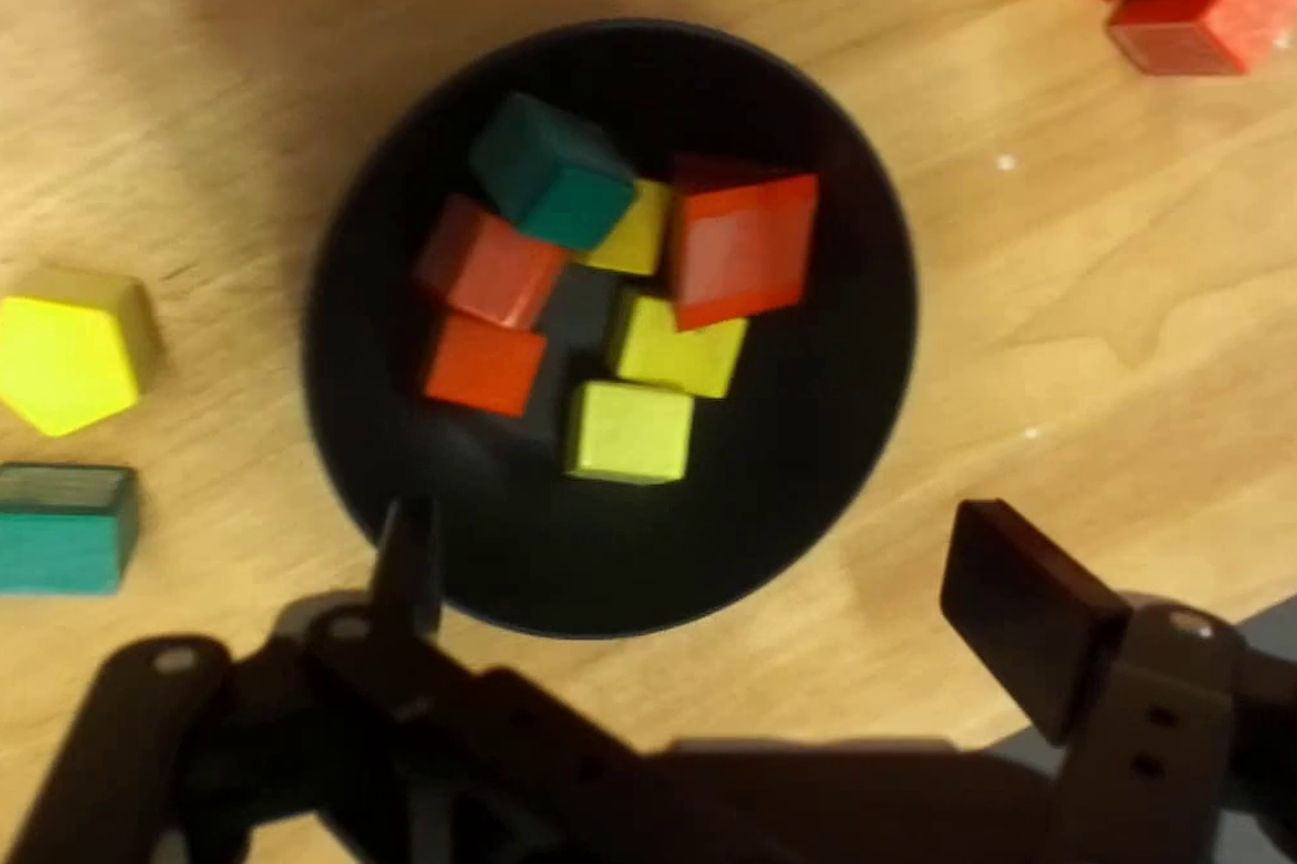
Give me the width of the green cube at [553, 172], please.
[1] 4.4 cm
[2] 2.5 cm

[1]

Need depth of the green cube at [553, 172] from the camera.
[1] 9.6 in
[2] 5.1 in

[1]

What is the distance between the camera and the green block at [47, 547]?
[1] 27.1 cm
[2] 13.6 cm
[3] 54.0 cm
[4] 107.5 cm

[1]

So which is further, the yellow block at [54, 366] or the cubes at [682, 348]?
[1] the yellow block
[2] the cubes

[2]

